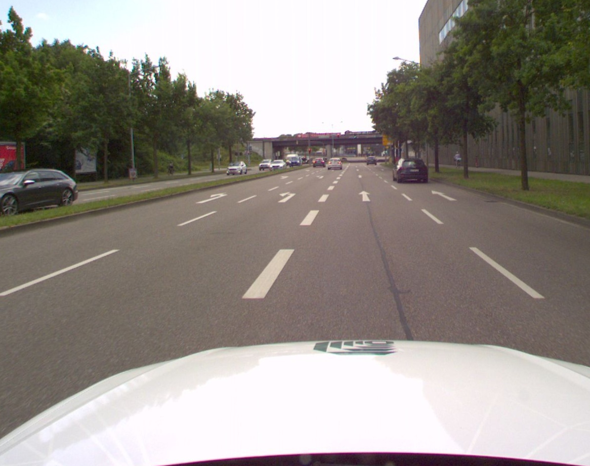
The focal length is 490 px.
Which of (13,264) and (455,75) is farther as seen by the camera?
(455,75)

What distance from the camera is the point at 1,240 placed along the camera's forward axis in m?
10.2

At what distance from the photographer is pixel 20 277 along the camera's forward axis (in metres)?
7.01

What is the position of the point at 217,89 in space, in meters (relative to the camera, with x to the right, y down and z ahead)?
(-10.25, -19.32, 65.95)

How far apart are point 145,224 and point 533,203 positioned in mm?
10304

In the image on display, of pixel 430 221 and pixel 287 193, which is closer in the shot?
pixel 430 221

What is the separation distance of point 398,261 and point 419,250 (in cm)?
94

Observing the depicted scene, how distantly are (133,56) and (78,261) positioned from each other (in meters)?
42.3

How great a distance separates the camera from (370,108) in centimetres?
5689

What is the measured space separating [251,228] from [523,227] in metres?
5.79

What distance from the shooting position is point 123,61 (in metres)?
46.7

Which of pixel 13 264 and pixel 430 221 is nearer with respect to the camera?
pixel 13 264

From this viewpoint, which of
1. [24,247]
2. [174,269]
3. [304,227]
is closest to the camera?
[174,269]

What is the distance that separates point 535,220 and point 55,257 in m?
9.66

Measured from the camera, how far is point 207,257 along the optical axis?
7.79 metres

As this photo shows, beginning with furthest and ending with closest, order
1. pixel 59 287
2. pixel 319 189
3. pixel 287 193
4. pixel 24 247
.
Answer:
pixel 319 189 → pixel 287 193 → pixel 24 247 → pixel 59 287

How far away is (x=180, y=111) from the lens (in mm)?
48060

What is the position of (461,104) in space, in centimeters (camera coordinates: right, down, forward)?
(936, -698, 2582)

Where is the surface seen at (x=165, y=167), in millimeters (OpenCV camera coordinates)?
(-17198, -8938, 68076)

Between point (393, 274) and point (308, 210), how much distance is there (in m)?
7.89

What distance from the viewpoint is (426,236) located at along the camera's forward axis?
368 inches

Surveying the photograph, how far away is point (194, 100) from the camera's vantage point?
4708 centimetres

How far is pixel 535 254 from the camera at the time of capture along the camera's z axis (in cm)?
735
